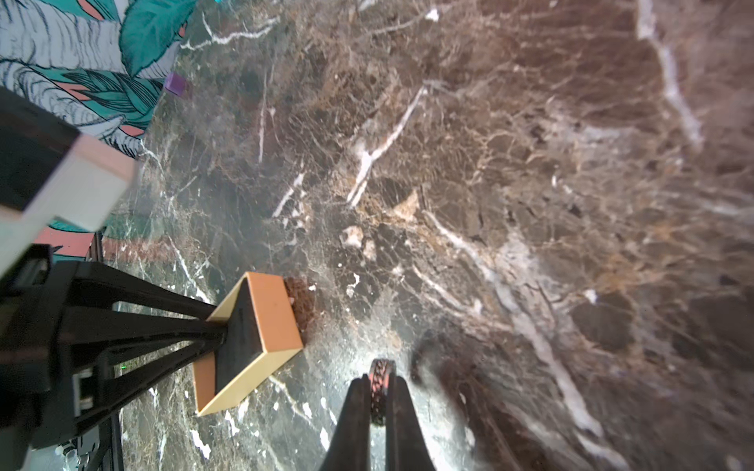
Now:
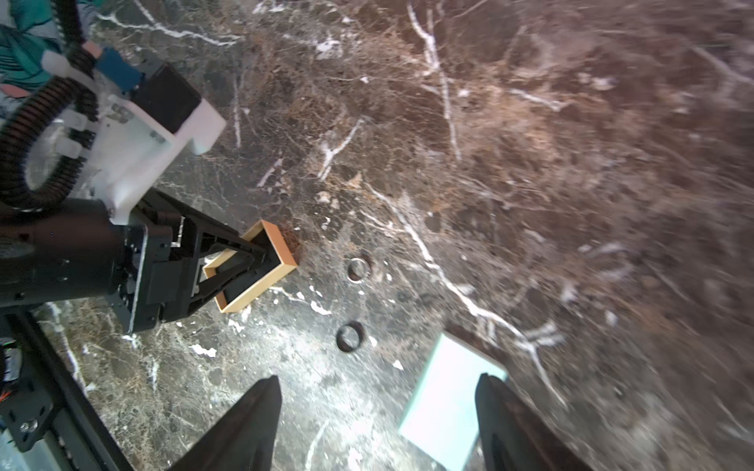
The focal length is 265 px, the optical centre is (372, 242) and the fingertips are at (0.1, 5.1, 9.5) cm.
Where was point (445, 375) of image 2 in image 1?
out of view
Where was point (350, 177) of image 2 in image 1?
[399, 200]
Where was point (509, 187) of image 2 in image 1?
out of view
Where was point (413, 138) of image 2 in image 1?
[540, 105]
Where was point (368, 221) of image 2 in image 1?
[429, 293]
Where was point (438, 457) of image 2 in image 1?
out of view
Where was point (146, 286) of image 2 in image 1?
out of view
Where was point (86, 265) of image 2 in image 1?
out of view
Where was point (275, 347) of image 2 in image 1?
out of view
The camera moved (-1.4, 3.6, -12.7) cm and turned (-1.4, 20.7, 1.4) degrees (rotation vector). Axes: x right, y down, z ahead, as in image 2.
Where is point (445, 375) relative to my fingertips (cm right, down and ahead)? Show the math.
In image 1: out of view, so can't triangulate
Depth by eye ≈ 19.8 cm
Right of the camera ≈ 5.4 cm
Down from the camera ≈ 9.3 cm
Offset = (right, down, depth) - fingertips = (5.4, 9.3, 19.8) - (0.1, 5.1, 9.5) = (5.3, 4.2, 10.3) cm
Between the fingers? no
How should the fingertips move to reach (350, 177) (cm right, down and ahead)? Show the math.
In image 1: (399, 200)
Lens distortion: small
Corrected for the turn = (399, 200) rotated by (1.4, -20.7, -1.4) degrees = (300, 192)
Shift in x = 300 - 350 = -50 px
Pixels from centre = 300 - 372 = -72 px
Depth = (focal length · move right - pixels from centre · move ahead) / shift = (265 · (-1.4) - (-72) · (-12.7)) / (-50) = (-371 - 914.4) / (-50) = -1285.4 / (-50) = 25.7 cm
Right of the camera ≈ -2.1 cm
Down from the camera ≈ -5.9 cm
Offset = (right, down, depth) - fingertips = (-2.1, -5.9, 25.7) - (0.1, 5.1, 9.5) = (-2.2, -11.0, 16.2) cm
Between the fingers? no
